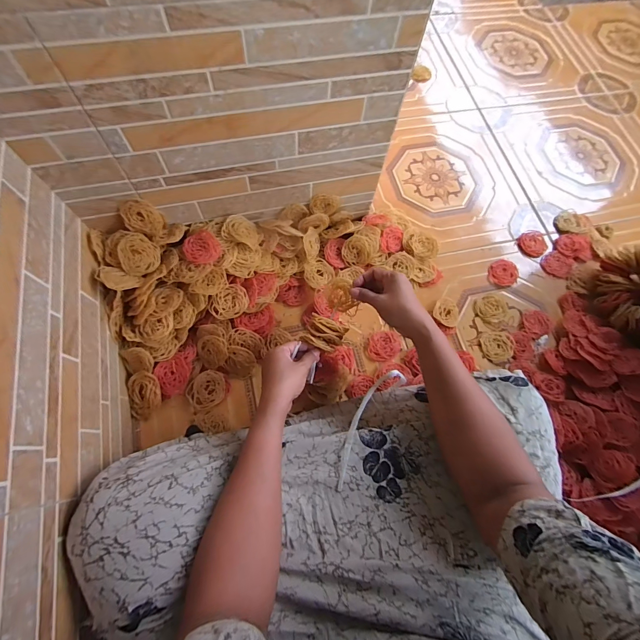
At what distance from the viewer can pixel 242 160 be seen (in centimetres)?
49.5

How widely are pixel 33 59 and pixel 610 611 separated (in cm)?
65.7

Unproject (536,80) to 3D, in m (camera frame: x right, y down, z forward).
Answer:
(0.605, -0.669, 0.936)

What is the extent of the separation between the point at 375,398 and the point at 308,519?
0.20 meters

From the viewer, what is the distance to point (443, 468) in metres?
0.44

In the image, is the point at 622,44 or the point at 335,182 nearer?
the point at 335,182

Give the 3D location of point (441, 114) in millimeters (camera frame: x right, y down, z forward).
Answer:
(316, -535, 871)

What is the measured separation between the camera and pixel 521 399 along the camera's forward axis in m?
0.44

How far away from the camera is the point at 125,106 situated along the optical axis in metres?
0.39

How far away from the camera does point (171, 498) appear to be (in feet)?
1.19

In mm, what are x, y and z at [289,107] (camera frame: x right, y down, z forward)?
(-41, -280, 440)

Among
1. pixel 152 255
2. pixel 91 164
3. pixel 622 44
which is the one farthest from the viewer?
pixel 622 44

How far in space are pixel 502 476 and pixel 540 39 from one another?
1.28m

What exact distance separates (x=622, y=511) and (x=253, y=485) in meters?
0.55

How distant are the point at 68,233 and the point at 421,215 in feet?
2.15

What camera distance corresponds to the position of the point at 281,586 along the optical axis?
14.59 inches

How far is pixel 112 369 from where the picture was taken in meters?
0.52

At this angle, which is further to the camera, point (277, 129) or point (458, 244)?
point (458, 244)

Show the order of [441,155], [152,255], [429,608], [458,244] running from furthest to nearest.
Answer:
[441,155] → [458,244] → [152,255] → [429,608]

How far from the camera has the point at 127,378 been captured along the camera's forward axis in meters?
0.56

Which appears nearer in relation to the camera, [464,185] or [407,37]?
[407,37]

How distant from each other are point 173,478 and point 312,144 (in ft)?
1.59

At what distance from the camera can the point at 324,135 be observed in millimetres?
494
